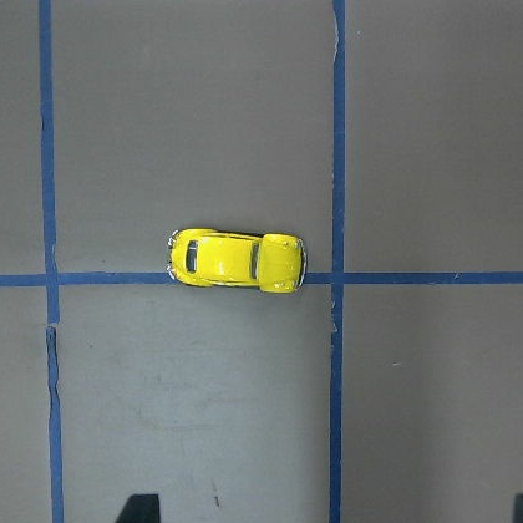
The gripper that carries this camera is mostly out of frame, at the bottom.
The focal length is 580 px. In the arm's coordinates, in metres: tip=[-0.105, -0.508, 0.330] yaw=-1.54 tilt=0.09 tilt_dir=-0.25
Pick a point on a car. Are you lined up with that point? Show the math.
Car: at (204, 255)
Going straight down, the gripper lands at: (295, 358)
Gap right in the image ≈ -0.070 m
Gap up in the image ≈ 0.087 m
Image right, in the arm's axes = (cos(yaw), sin(yaw)) = (cos(-1.54), sin(-1.54)) = (0.031, -1.000)
Image up, in the arm's axes = (-sin(yaw), cos(yaw)) = (1.000, 0.031)
Move = gap right × image right + gap up × image up = -0.070 × (0.031, -1.000) + 0.087 × (1.000, 0.031) = (0.085, 0.073) m
Target = tip + move = (-0.105, -0.508) + (0.085, 0.073) = (-0.020, -0.435) m
Length of the move = √(0.085² + 0.073²) = 0.112 m
Lined up (within 0.02 m)? 0.112 ≥ 0.02, so no
